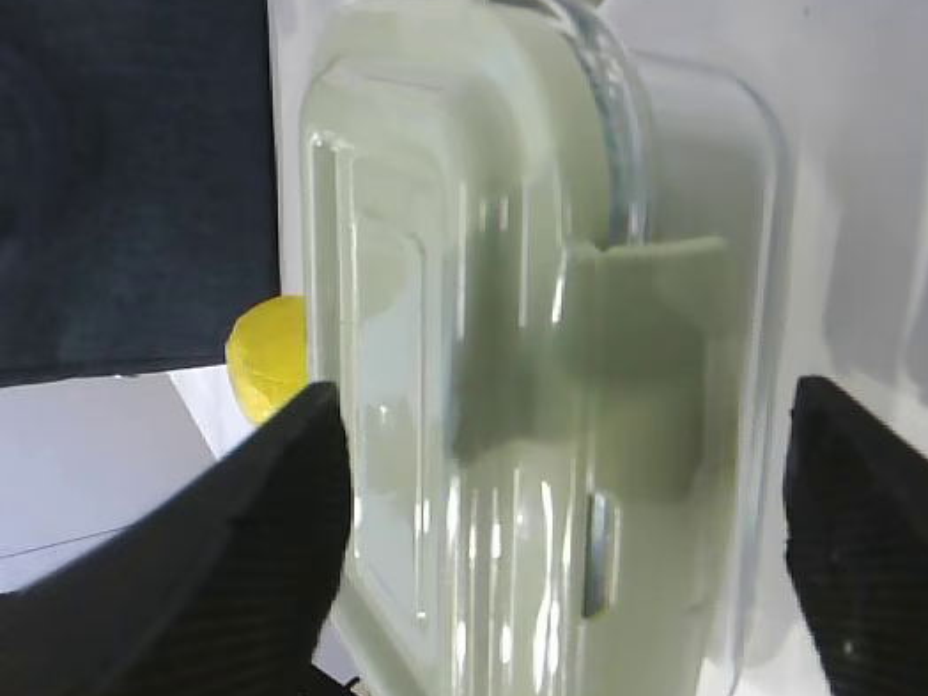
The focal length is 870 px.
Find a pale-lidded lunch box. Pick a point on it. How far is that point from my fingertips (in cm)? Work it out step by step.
Where the fingertips would meet: at (562, 439), depth ≈ 12.1 cm
Pale-lidded lunch box: at (544, 208), depth ≈ 10.3 cm
Ahead = object depth - fingertip depth = 10.3 - 12.1 = -1.8 cm
Right of the fingertips ≈ -0.2 cm
Down from the fingertips ≈ -3.1 cm
Distance = sqrt(ahead^2 + right^2 + down^2) = sqrt((-1.8)^2 + (-0.2)^2 + (-3.1)^2) = 3.6 cm
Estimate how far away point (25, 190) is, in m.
0.340
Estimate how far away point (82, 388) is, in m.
1.236
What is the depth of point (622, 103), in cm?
10.4
